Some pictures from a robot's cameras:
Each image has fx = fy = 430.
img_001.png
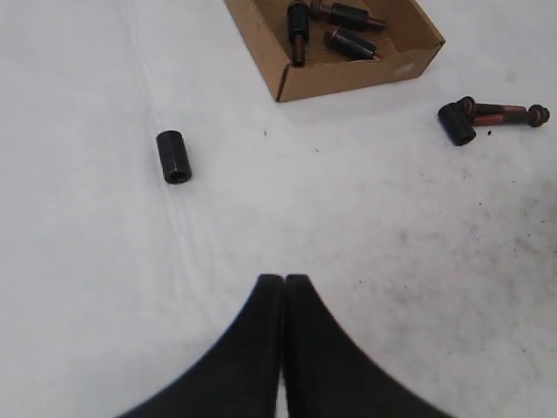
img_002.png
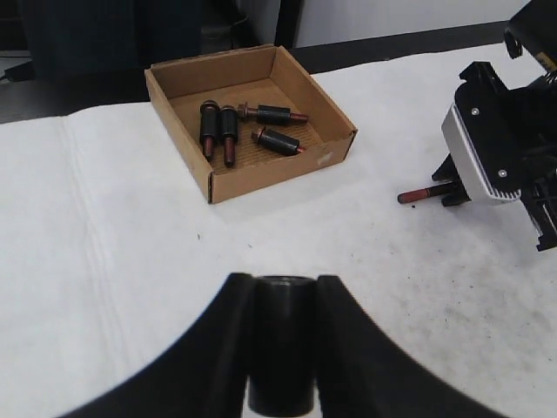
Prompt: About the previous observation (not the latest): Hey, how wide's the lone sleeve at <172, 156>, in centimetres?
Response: 1.7 cm

